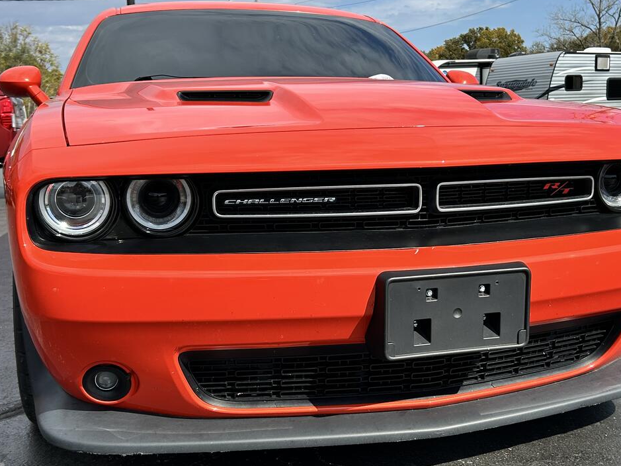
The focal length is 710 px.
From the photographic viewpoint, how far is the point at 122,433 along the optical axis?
176 centimetres

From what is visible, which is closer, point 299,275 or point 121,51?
point 299,275

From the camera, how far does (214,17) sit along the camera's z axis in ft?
10.7

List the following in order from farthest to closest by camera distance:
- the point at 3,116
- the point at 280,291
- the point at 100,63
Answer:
1. the point at 3,116
2. the point at 100,63
3. the point at 280,291

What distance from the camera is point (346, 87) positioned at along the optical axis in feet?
7.55

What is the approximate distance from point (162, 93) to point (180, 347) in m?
0.90

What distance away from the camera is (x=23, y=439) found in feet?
7.63

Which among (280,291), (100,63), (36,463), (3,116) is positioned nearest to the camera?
(280,291)

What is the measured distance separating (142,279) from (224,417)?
45cm

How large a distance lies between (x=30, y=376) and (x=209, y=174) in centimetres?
84

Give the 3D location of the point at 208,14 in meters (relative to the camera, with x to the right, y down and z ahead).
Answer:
(-0.46, -1.00, 3.29)

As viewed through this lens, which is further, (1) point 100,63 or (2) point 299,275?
(1) point 100,63

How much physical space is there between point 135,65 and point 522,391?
6.53 ft

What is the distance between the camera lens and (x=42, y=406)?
6.18 ft

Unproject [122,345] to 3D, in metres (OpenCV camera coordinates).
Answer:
(-0.45, 0.27, 1.71)

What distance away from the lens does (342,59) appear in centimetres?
311

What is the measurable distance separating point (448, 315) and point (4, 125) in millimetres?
7820

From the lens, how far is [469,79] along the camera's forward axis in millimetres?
3434

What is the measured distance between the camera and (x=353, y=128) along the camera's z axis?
1756 millimetres

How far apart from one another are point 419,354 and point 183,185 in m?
0.69

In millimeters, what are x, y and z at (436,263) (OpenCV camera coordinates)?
(308, 75, 1703)

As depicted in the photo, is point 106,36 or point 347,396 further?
point 106,36

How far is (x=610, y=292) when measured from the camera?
187 cm
